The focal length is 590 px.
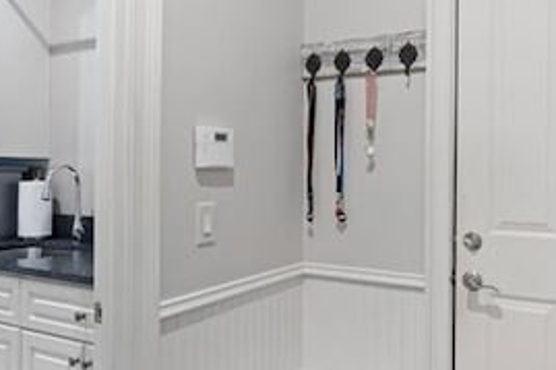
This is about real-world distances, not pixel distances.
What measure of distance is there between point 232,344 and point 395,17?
3.98ft

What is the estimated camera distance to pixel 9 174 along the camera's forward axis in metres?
3.06

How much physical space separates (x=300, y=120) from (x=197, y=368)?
94 cm

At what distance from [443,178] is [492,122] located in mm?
237

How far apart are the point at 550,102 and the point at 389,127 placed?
524mm

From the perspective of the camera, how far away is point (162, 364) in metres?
1.64

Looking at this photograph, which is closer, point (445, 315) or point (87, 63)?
point (445, 315)

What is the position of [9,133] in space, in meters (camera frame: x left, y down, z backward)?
(1.30, -0.26, -2.97)

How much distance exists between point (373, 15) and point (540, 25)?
0.56m

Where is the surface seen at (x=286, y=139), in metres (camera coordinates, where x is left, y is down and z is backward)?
(-0.04, -0.17, -2.12)

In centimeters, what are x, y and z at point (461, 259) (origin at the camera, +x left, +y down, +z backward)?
(-61, 24, -191)

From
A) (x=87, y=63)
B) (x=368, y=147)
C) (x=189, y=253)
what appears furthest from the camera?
(x=87, y=63)

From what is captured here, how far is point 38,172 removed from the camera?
10.5 feet

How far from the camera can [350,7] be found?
2.09 metres

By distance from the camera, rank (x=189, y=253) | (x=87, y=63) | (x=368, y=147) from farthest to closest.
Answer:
1. (x=87, y=63)
2. (x=368, y=147)
3. (x=189, y=253)

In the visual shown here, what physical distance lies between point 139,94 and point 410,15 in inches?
37.9

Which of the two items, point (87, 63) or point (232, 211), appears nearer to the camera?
point (232, 211)

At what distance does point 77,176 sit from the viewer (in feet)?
9.88

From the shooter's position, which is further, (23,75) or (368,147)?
(23,75)

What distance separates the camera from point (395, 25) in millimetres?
1994

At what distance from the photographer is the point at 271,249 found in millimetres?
2050

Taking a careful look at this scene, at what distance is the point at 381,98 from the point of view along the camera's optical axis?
203 centimetres

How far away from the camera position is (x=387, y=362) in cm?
205
